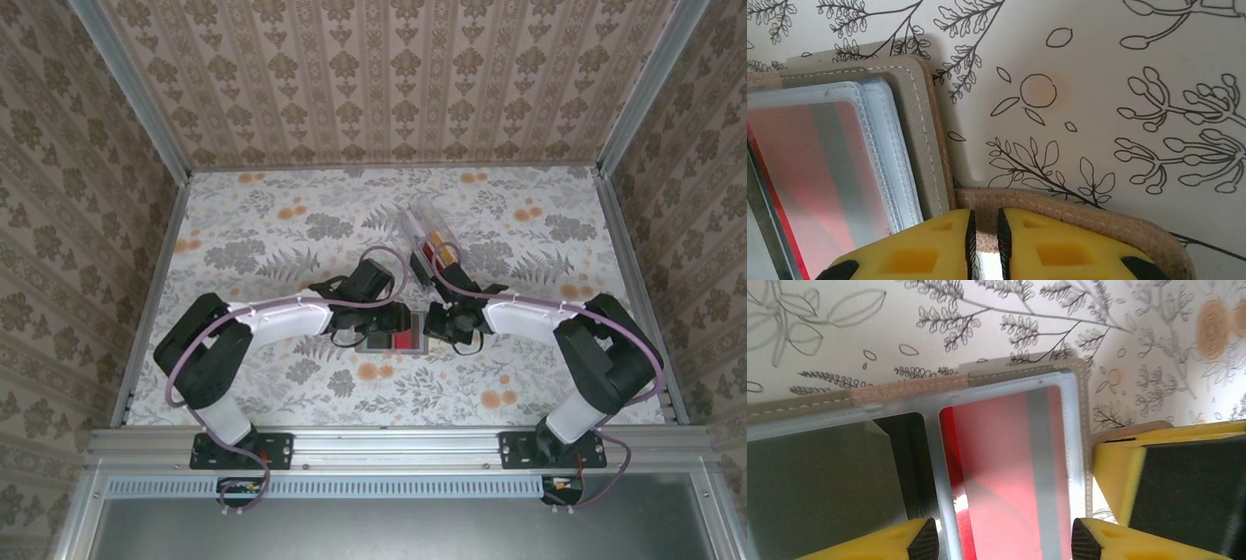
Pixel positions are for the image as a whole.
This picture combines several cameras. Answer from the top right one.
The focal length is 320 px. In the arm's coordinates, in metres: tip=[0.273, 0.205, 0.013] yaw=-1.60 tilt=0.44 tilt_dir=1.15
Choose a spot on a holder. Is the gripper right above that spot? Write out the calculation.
Holder: pixel (912, 124)
Going straight down, the gripper lands at: (989, 222)
Error right in the picture ~ -0.019 m
Error up in the picture ~ 0.030 m
Picture right, in the arm's axes = (cos(yaw), sin(yaw)) = (cos(-1.60), sin(-1.60)) = (-0.029, -1.000)
Picture up, in the arm's axes = (-sin(yaw), cos(yaw)) = (1.000, -0.029)
Move = error right * picture right + error up * picture up = -0.019 * (-0.029, -1.000) + 0.030 * (1.000, -0.029) = (0.031, 0.018) m
Target = tip + move = (0.273, 0.205) + (0.031, 0.018) = (0.304, 0.223) m
Distance to move = sqrt(0.031**2 + 0.018**2) = 0.036 m
Lined up (within 0.02 m)? 0.036 >= 0.02, so no
